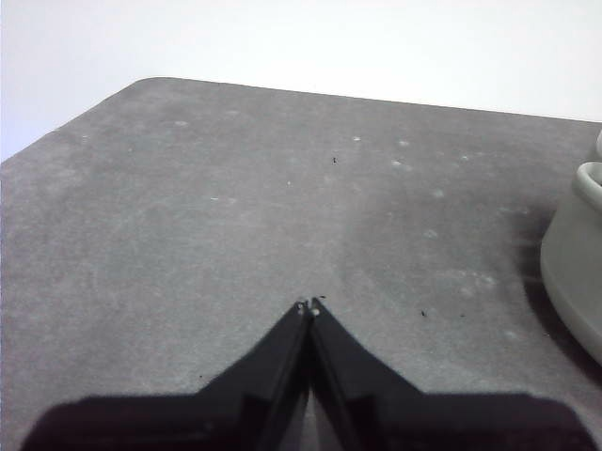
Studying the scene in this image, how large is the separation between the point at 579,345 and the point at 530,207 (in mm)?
201

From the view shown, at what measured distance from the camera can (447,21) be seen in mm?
676

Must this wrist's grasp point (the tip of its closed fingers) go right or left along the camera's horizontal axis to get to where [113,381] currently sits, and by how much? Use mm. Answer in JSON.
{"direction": "left", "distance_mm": 108}

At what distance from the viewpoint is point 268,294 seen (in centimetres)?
30.8

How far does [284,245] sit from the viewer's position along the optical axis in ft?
1.180

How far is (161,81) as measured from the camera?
74.9cm

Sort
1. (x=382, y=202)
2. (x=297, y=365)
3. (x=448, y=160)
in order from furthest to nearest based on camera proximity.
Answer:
(x=448, y=160), (x=382, y=202), (x=297, y=365)

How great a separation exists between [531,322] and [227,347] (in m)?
0.213

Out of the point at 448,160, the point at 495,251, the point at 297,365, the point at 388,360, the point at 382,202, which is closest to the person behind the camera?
the point at 297,365

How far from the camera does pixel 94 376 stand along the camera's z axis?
0.240 meters

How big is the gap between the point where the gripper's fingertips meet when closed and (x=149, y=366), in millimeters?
157

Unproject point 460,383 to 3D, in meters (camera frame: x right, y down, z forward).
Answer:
(0.091, 0.095, 0.257)

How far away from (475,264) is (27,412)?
323 mm

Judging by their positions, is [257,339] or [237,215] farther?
[237,215]

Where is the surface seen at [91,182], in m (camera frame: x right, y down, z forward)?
(-0.212, -0.043, 0.422)

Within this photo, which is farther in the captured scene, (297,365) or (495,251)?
(495,251)

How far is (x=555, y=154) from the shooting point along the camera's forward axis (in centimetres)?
59.1

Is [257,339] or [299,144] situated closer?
[257,339]

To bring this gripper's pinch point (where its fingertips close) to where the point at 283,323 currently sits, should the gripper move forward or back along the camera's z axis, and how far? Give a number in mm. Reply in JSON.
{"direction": "back", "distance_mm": 22}

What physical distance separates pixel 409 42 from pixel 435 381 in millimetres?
597

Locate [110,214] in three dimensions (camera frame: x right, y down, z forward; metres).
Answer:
(-0.174, -0.010, 0.377)

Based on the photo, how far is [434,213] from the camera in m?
0.427

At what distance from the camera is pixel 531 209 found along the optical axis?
1.472 feet

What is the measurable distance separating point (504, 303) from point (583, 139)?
46.9 cm

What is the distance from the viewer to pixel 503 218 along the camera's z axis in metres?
0.428

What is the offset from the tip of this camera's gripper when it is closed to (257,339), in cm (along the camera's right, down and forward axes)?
(-3.2, 4.6, 13.9)

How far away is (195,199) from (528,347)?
0.997 ft
